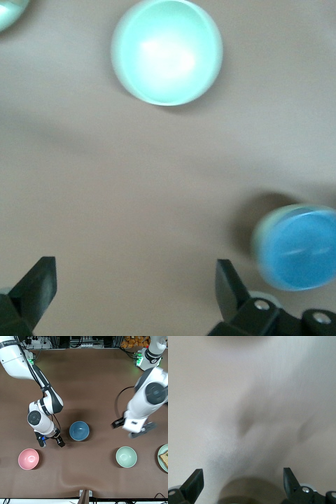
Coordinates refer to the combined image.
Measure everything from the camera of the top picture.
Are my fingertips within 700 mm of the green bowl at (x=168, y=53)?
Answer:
yes
